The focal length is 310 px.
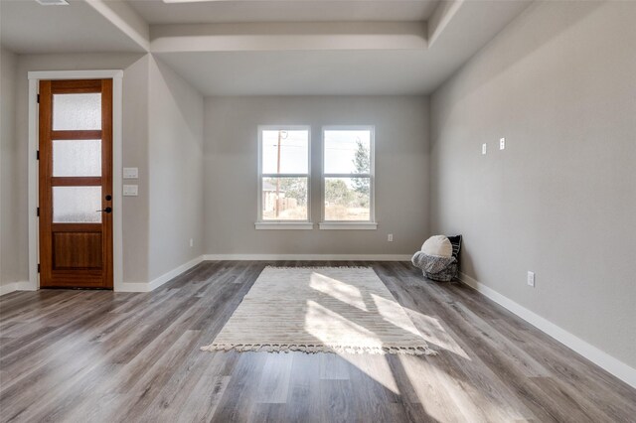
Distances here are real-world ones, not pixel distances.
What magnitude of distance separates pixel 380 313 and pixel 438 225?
2.42 m

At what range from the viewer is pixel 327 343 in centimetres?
220

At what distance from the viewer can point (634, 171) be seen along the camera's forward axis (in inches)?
68.7

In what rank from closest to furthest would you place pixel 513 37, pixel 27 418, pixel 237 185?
pixel 27 418, pixel 513 37, pixel 237 185

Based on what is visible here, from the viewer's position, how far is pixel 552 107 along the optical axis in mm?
2387

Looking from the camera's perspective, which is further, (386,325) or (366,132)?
(366,132)

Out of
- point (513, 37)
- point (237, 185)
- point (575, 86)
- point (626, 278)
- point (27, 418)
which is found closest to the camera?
point (27, 418)

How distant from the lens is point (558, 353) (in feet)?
6.82

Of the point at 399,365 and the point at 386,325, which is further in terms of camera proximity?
the point at 386,325

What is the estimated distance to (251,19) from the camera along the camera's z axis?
10.9ft

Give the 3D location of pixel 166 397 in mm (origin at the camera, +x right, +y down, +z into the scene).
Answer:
(-796, 979, 1615)

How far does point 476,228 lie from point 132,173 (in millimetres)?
3966

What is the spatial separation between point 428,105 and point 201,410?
16.6 ft

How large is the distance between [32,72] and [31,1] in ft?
4.06

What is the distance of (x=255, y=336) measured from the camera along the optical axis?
7.57ft

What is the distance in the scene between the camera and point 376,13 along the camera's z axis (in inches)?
127

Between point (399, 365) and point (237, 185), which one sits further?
point (237, 185)

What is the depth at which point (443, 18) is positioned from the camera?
298 cm

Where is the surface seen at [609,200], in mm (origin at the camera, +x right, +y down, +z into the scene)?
(1806, -71, 1903)

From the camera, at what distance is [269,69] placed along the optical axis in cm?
391

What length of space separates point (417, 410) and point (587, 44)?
2.54m

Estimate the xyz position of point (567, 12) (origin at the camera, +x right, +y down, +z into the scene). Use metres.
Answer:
(1.79, -1.43, 2.21)

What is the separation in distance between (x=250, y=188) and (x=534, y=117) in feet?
12.8
